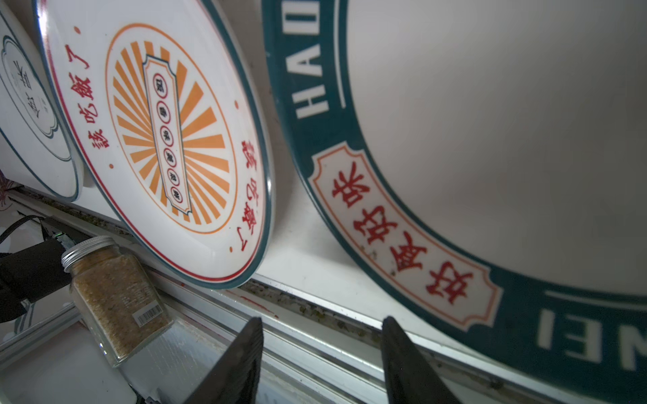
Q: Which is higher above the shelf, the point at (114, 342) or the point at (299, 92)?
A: The point at (114, 342)
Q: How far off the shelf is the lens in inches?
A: Around 3.4in
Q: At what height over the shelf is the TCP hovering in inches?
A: Around 1.1in
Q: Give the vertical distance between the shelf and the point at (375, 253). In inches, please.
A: Around 0.6in
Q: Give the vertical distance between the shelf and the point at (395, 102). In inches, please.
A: Around 0.0in
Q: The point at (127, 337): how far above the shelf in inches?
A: Around 1.6in
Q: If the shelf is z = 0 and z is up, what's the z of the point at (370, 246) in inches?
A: Around 0.6in
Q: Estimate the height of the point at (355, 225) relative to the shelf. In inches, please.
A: Around 0.6in
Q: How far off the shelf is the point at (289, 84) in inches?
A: Around 0.7in
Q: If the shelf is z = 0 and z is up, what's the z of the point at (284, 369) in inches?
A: Around 0.0in
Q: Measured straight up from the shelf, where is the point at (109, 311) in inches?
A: Around 1.6in
